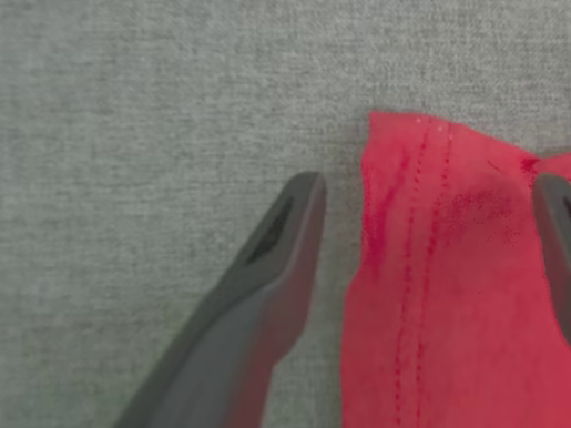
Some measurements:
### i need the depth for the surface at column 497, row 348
That's 4.7 in.

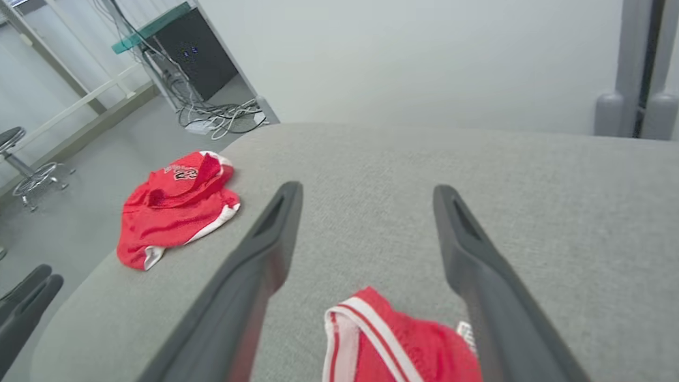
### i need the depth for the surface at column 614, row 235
That's 8.6 in.

